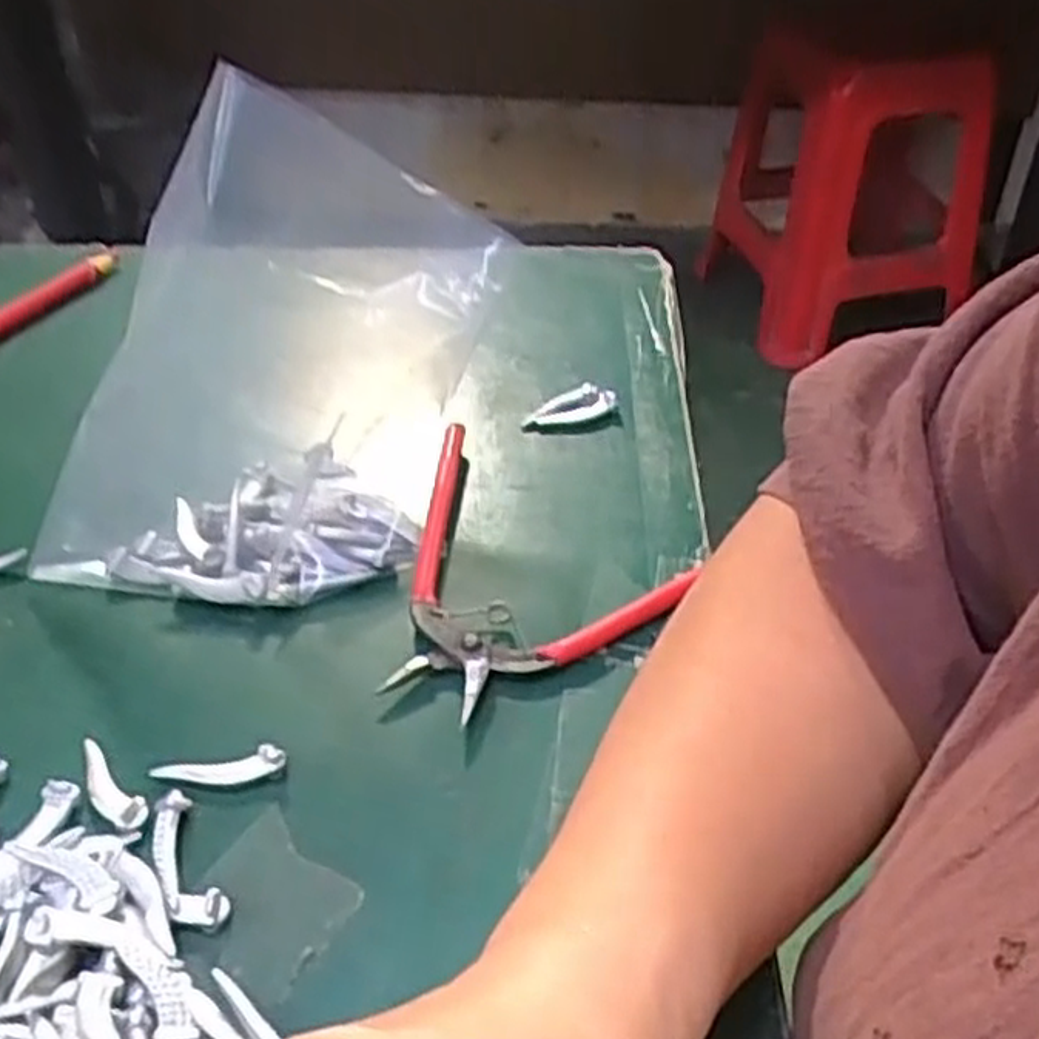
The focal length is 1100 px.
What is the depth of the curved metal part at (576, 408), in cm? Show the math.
Endpoints: (524, 432), (614, 390)
Actual size ≈ 4.3 cm
Size in the image = √((614 − 524)² + (432 − 390)²) = 99 px
Depth = focal length × actual size ÷ size in the image = 1100 × 4.3 ÷ 99 = 47.8 cm
